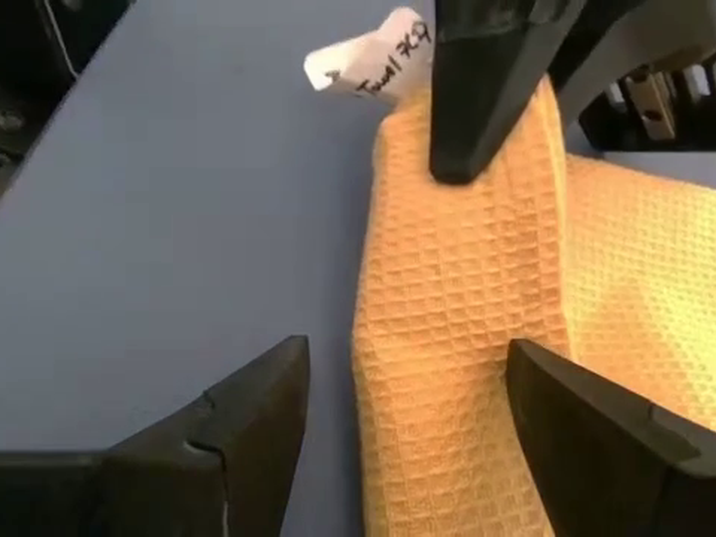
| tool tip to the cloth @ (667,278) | 10.5cm. |
